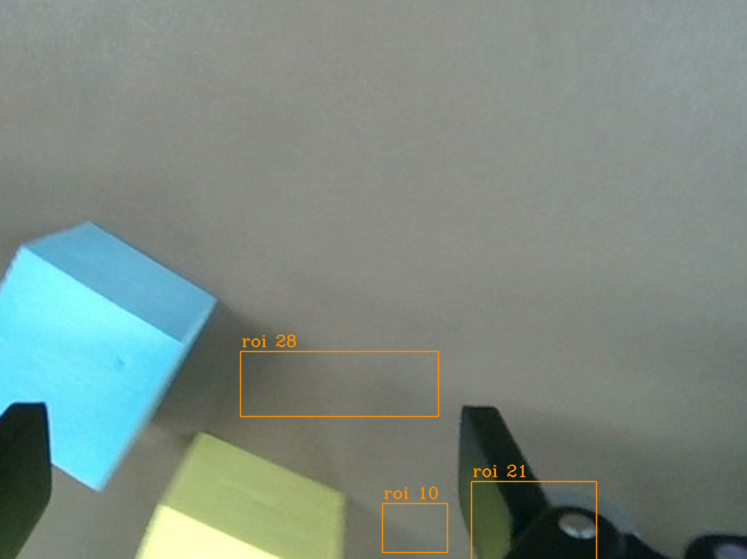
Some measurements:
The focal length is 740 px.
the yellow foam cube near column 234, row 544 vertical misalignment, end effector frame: down by 6.5 cm
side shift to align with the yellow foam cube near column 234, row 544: left by 1.1 cm
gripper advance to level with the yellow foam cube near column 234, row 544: 6.8 cm
